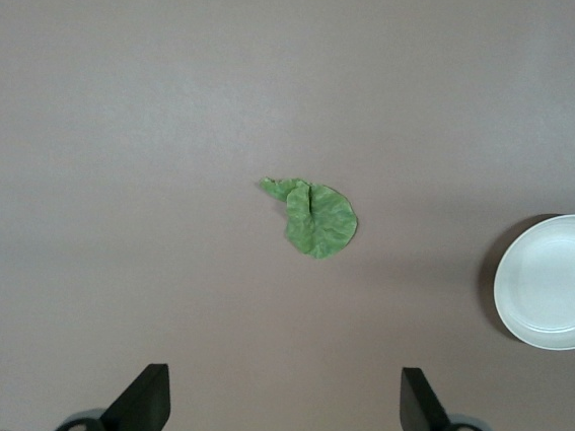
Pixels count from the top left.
fingertips to the leaf at [321, 219]: 2.6 centimeters to the right, 5.4 centimeters up, 40.1 centimeters forward.
